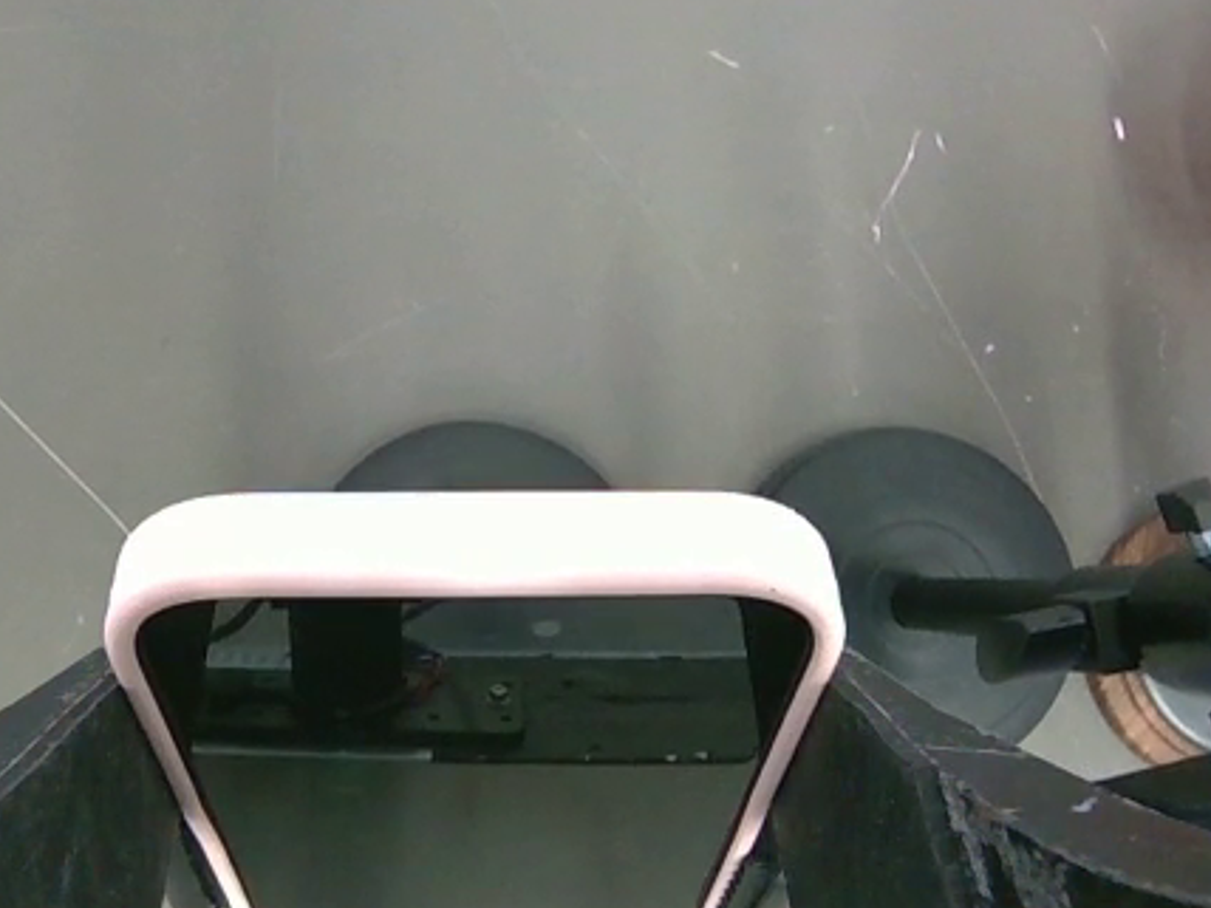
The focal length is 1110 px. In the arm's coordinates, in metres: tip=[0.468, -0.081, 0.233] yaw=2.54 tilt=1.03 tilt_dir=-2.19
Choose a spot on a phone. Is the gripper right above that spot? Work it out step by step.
Phone: at (476, 736)
Where the gripper would land: (476, 647)
Gap right in the picture: about 0.000 m
Gap up in the picture: about -0.011 m
Picture right, in the arm's axes = (cos(yaw), sin(yaw)) = (cos(2.54), sin(2.54)) = (-0.824, 0.566)
Picture up, in the arm's axes = (-sin(yaw), cos(yaw)) = (-0.566, -0.824)
Move = gap right * picture right + gap up * picture up = 0.000 * (-0.824, 0.566) + (-0.011) * (-0.566, -0.824) = (0.006, 0.009) m
Target = tip + move = (0.468, -0.081) + (0.006, 0.009) = (0.474, -0.072) m
Distance to move = sqrt(0.006^2 + 0.009^2) = 0.011 m
Lined up (within 0.02 m)? 0.011 < 0.02, so yes
